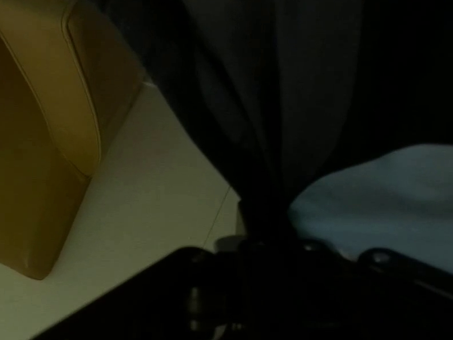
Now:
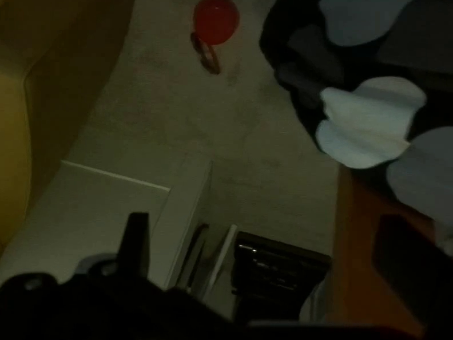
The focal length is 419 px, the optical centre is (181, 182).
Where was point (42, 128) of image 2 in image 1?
[103, 70]
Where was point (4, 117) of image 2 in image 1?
[55, 63]
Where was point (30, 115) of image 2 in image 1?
[82, 61]
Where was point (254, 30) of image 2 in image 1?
out of view
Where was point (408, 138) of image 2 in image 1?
out of view
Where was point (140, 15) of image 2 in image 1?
out of view
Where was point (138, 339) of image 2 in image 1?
on the gripper
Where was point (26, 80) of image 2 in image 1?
[69, 22]
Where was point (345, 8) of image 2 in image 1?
out of view
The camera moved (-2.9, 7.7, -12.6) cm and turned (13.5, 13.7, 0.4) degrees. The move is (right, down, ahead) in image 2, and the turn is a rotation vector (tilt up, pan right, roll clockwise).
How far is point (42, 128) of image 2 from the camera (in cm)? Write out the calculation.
Match in image 1: (103, 70)
Lens distortion: small
Without the rotation = (103, 70) rotated by (-13.5, -13.7, -0.4) degrees = (-4, 168)
Parallax in x = -4 − 42 = -46 px
Pixels from centre = -4 − 181 = -185 px
Depth = (focal length × move right − pixels from centre × move ahead) ÷ parallax = (419 × (-2.9) − (-185) × (-12.6)) ÷ (-46) = (-1215.1 − 2331) ÷ (-46) = -3546.1 ÷ (-46) = 77.1 cm
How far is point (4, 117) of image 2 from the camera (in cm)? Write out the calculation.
Match in image 1: (55, 63)
Lens distortion: small
Without the rotation = (55, 63) rotated by (-13.5, -13.7, -0.4) degrees = (-58, 159)
Parallax in x = -58 − 4 = -62 px
Pixels from centre = -58 − 181 = -239 px
Depth = (focal length × move right − pixels from centre × move ahead) ÷ parallax = (419 × (-2.9) − (-239) × (-12.6)) ÷ (-62) = (-1215.1 − 3011.4) ÷ (-62) = -4226.5 ÷ (-62) = 68.2 cm
